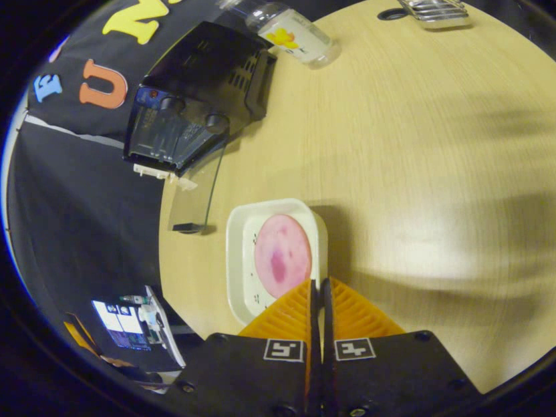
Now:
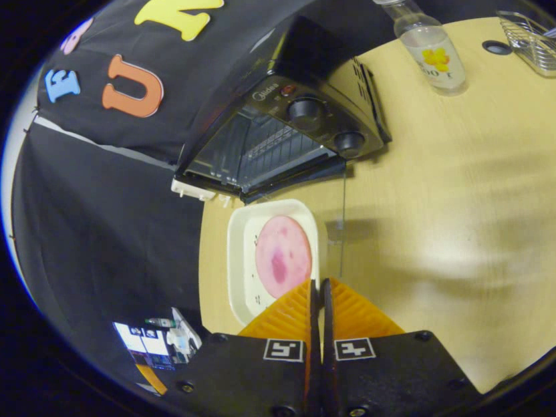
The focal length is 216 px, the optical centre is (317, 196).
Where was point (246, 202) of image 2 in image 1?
[179, 176]
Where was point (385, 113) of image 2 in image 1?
[269, 91]
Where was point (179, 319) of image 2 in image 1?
[150, 295]
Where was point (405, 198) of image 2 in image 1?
[261, 165]
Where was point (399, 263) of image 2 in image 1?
hidden
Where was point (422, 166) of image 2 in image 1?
[277, 136]
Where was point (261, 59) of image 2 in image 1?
[153, 70]
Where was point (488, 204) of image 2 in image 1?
[318, 167]
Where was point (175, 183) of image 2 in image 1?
[135, 164]
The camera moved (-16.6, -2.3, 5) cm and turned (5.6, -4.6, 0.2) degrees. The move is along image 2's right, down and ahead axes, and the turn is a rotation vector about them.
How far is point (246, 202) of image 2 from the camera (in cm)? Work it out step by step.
Same point in image 1: (179, 176)
Lens distortion: too large to triangulate
Depth by eye ~ 46.9 cm
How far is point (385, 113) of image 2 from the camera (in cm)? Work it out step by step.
Same point in image 1: (269, 91)
Lens distortion: too large to triangulate
Depth by eye ~ 31.2 cm
